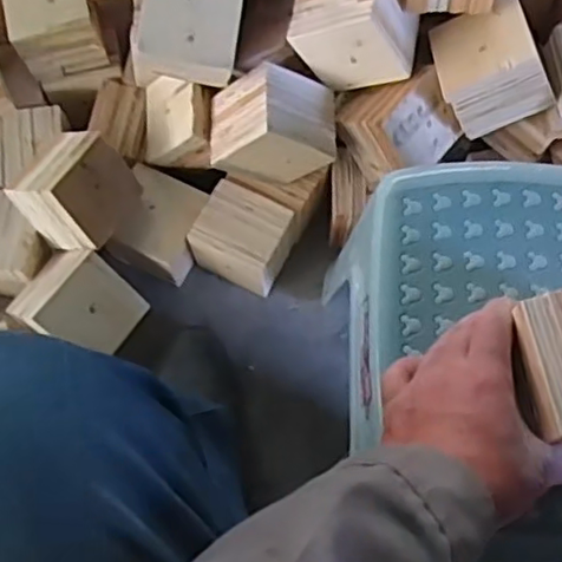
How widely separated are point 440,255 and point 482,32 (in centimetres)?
28.6

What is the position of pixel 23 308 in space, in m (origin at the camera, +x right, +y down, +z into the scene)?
(-0.273, 0.029, 0.788)

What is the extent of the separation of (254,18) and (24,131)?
306 mm

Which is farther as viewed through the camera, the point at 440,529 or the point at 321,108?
the point at 321,108

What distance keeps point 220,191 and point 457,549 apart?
1.733 ft

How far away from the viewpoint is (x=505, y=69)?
2.254ft

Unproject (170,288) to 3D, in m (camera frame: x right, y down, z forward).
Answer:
(-0.131, 0.009, 0.878)

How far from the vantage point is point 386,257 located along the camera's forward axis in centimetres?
56.0

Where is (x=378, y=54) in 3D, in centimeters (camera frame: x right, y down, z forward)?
(9.5, -22.0, 70.8)

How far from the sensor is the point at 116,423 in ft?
1.114

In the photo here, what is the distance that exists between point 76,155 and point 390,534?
561 millimetres

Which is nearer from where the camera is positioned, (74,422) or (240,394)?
(74,422)

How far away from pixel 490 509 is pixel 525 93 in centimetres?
45.3

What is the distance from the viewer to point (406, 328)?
0.536m

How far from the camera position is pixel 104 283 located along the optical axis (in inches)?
31.32

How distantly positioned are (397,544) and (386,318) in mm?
217

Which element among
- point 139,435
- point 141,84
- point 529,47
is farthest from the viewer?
point 141,84

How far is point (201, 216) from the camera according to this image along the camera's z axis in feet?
2.678

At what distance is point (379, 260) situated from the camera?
567 mm

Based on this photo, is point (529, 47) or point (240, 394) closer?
point (529, 47)

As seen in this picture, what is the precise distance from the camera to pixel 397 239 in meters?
0.565

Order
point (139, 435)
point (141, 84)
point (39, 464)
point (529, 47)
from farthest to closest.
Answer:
1. point (141, 84)
2. point (529, 47)
3. point (139, 435)
4. point (39, 464)

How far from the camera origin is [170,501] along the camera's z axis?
33.6cm
